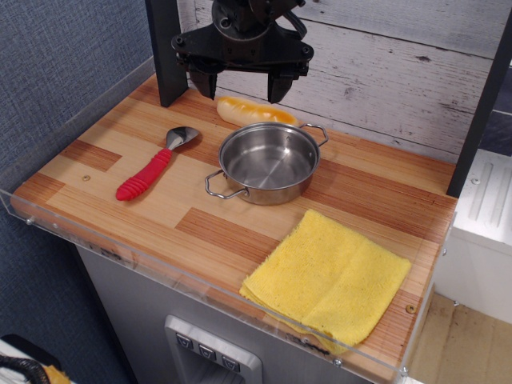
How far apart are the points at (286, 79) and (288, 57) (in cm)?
1.9
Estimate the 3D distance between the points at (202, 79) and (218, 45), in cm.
3.3
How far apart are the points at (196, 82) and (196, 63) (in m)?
0.019
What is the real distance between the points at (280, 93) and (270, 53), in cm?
4.4
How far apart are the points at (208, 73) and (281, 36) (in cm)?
6.1
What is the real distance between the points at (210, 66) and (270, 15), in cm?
9.4
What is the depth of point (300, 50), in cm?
35.6
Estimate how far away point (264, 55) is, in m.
0.354
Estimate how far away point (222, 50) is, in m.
0.342
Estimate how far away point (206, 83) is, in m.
0.383
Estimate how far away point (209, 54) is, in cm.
35.3
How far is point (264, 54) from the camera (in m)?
0.354
